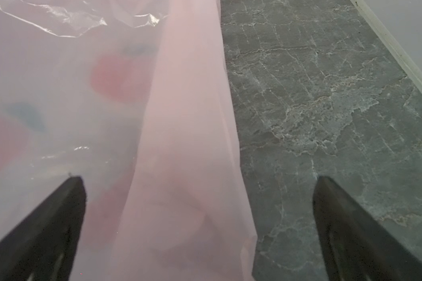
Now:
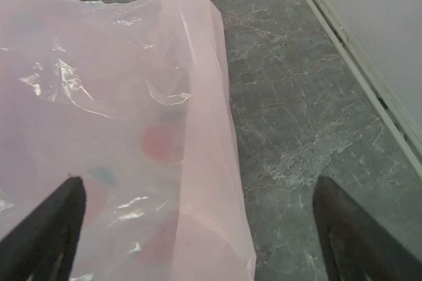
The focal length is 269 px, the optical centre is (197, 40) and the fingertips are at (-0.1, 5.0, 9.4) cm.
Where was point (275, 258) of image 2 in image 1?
[278, 247]
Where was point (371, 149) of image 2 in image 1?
[403, 111]
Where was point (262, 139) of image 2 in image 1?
[260, 87]
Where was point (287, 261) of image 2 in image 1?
[296, 252]
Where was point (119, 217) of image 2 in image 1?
[39, 172]
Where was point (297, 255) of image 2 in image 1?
[311, 244]
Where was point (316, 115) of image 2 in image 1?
[330, 66]
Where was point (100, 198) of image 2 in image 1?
[13, 144]
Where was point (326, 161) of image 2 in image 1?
[346, 121]
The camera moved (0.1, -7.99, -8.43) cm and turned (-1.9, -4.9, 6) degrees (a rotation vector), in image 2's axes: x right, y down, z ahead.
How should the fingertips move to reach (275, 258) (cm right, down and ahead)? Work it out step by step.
Same point in image 1: (278, 247)
Lens distortion: small
Without the rotation = (278, 247) rotated by (1.9, 4.9, -6) degrees = (323, 229)
Parallax in x = 323 − 275 = 48 px
Pixels from centre = 323 − 197 = 126 px
Depth = (focal length × move right − pixels from centre × move ahead) ÷ parallax = (269 × 0.1 − 126 × (-8.43)) ÷ 48 = (26.9 − (-1062.18)) ÷ 48 = 1089.08 ÷ 48 = 22.7 cm
Right of the camera ≈ 6.6 cm
Down from the camera ≈ 17.3 cm
Offset = (right, down, depth) − fingertips = (6.6, 17.3, 22.7) − (-0.1, 5.0, 9.4) = (6.7, 12.3, 13.3) cm
Would the fingertips close on that exact spot? no
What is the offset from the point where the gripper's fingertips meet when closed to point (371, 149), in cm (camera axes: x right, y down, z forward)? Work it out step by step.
Same point in image 1: (403, 111)
Lens distortion: small
Without the rotation = (403, 111) rotated by (1.9, 4.9, -6) degrees = (447, 82)
Parallax in x = 447 − 371 = 76 px
Pixels from centre = 447 − 197 = 250 px
Depth = (focal length × move right − pixels from centre × move ahead) ÷ parallax = (269 × 0.1 − 250 × (-8.43)) ÷ 76 = (26.9 − (-2107.5)) ÷ 76 = 2134.4 ÷ 76 = 28.1 cm
Right of the camera ≈ 18.1 cm
Down from the camera ≈ 10.7 cm
Offset = (right, down, depth) − fingertips = (18.1, 10.7, 28.1) − (-0.1, 5.0, 9.4) = (18.2, 5.7, 18.7) cm
Would the fingertips close on that exact spot? no
